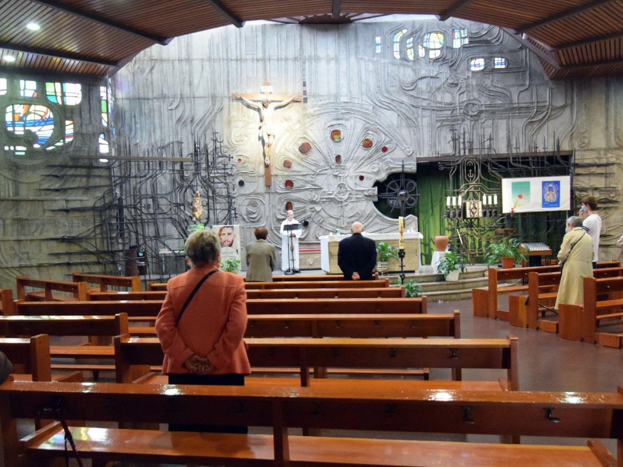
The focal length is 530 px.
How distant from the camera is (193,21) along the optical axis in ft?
34.1

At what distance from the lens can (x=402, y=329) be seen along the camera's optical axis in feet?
12.8

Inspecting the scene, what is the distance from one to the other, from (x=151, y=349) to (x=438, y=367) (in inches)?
66.3

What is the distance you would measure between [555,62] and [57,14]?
11.2 m

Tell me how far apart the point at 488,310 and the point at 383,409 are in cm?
668

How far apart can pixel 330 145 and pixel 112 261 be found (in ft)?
21.6

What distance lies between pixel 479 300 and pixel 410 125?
7.93m

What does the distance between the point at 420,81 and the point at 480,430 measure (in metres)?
14.3

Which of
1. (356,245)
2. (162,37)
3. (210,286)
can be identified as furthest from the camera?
(162,37)

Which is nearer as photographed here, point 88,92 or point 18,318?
point 18,318

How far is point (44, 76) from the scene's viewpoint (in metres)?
12.2

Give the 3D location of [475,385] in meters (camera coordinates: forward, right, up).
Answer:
(3.48, 1.07, -0.98)

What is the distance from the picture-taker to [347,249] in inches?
279

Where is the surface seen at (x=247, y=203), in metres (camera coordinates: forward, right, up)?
(14.62, -1.77, 0.83)

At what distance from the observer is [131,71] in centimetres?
1415

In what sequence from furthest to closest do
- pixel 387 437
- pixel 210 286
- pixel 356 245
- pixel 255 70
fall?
pixel 255 70, pixel 356 245, pixel 387 437, pixel 210 286

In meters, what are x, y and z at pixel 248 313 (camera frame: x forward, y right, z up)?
(4.85, -0.58, -0.73)

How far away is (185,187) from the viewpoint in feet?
45.4

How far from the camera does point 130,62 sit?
14136 mm

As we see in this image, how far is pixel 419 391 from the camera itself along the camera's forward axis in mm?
1939

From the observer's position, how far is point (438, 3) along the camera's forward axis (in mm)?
10038
